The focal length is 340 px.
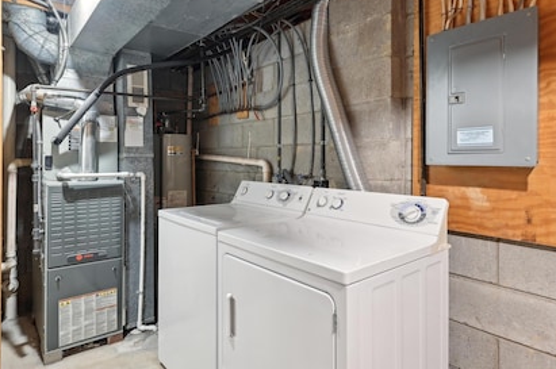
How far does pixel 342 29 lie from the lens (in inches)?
80.6

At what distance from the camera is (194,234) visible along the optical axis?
187 centimetres

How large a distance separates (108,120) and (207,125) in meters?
1.02

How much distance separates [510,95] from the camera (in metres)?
1.44

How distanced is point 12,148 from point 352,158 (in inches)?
106

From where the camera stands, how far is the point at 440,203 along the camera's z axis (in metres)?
1.54

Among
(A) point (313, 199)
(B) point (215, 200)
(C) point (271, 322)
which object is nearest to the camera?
(C) point (271, 322)

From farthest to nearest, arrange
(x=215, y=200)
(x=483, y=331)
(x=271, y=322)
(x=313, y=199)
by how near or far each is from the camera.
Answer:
1. (x=215, y=200)
2. (x=313, y=199)
3. (x=483, y=331)
4. (x=271, y=322)

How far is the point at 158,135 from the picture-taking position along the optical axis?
3.25 metres

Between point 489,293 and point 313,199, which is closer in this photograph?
point 489,293

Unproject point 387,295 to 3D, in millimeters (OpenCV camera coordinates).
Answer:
(377, 378, 1244)

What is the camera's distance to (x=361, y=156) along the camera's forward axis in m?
2.03

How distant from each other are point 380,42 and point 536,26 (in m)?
0.69

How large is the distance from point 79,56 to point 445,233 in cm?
263

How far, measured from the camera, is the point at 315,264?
117 cm

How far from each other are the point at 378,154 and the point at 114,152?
1.97 meters

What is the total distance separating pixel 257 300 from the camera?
4.72 ft

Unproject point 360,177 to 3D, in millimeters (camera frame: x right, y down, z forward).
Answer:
(453, -48, 1935)

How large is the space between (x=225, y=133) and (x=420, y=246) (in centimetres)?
218

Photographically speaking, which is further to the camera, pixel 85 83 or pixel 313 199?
pixel 85 83

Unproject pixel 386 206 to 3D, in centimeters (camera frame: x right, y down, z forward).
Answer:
(51, 9, 167)

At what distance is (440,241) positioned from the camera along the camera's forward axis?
149cm

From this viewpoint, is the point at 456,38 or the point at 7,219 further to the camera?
the point at 7,219
